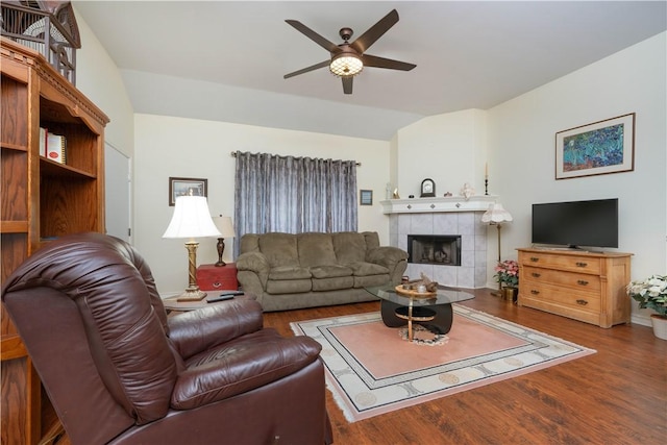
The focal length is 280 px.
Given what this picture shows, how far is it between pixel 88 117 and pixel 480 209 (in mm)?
4774

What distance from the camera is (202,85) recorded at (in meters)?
3.73

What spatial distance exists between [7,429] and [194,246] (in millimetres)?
1150

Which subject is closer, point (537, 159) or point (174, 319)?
point (174, 319)

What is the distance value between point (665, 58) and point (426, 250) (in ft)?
11.4

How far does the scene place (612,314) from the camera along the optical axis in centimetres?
282

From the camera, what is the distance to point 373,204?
210 inches

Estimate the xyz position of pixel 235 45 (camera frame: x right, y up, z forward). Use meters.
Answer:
(-1.02, 1.83, 2.91)

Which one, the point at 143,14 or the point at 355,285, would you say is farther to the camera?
the point at 355,285

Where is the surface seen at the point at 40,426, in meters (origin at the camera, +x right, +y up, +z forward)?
(-1.31, -0.91, 1.25)

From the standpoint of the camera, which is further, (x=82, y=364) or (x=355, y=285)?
(x=355, y=285)

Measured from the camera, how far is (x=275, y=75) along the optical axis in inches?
139

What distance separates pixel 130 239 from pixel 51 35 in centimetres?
272

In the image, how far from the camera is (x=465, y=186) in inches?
179

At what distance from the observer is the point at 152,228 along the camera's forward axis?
402 centimetres

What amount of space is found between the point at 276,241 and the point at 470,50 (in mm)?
3302

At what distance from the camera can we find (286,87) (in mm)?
3822

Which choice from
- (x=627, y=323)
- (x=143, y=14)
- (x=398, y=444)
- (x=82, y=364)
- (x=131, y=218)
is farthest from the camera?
(x=131, y=218)

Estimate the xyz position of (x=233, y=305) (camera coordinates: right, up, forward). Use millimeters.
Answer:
(-590, -494, 1672)

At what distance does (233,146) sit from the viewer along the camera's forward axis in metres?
4.43

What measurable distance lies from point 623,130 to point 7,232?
4.98 meters

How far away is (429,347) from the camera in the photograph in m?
2.39

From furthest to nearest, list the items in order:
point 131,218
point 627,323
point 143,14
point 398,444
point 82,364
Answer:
point 131,218 > point 627,323 > point 143,14 > point 398,444 > point 82,364
